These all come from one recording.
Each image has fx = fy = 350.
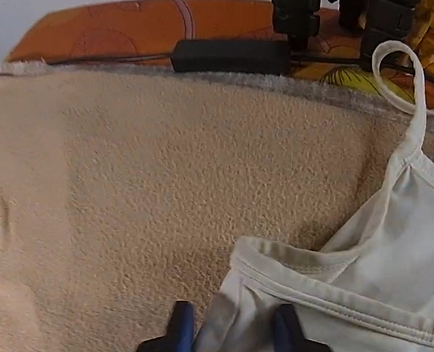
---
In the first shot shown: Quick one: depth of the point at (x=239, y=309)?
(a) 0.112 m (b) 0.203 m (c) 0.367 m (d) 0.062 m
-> a
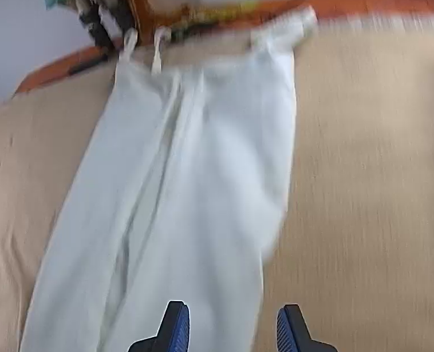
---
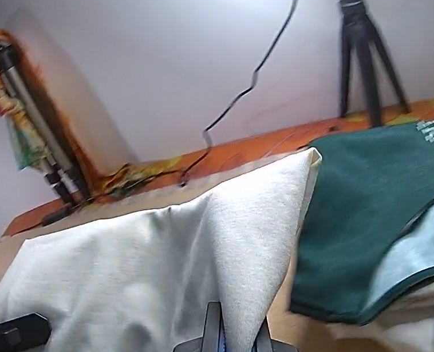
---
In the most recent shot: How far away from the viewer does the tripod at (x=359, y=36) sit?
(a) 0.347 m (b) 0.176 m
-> a
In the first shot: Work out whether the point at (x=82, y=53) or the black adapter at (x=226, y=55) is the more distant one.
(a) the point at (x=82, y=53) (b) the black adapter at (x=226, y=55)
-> a
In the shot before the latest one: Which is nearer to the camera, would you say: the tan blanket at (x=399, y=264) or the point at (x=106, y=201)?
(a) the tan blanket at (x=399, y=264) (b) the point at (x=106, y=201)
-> a
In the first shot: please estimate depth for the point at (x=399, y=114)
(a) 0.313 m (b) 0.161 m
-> b
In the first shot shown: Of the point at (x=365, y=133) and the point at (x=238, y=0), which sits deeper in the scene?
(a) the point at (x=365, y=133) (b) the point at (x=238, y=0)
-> b
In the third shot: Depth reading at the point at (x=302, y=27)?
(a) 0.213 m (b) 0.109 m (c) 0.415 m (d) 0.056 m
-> c
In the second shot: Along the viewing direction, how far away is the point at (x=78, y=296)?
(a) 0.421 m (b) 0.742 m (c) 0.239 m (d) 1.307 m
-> c
